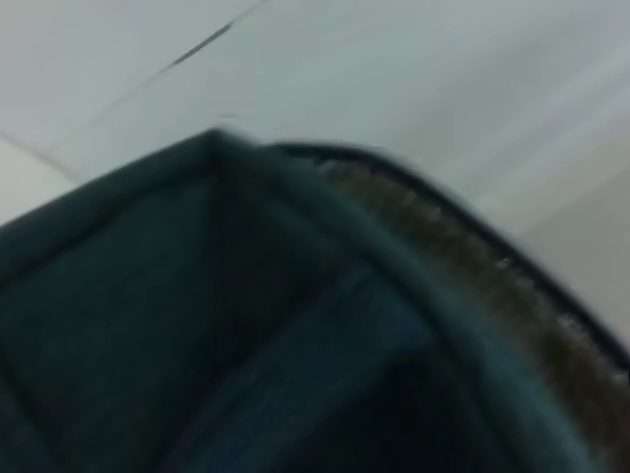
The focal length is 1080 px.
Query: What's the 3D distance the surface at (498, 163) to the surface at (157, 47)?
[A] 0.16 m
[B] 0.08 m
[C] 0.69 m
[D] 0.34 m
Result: C
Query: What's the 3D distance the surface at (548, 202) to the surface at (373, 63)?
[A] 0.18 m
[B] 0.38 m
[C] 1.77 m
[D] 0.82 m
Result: D
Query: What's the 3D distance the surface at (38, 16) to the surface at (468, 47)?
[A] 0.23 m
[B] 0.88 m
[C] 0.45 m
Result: C
